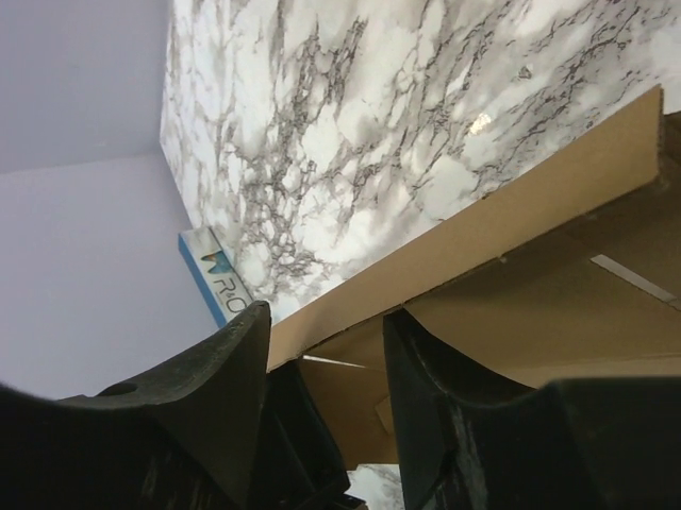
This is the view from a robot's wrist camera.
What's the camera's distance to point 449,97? approximately 22.4 cm
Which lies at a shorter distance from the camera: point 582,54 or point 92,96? point 582,54
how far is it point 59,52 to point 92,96 approximately 9.0 cm
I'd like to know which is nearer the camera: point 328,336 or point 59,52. point 328,336
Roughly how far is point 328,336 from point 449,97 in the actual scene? approximately 14.9 cm
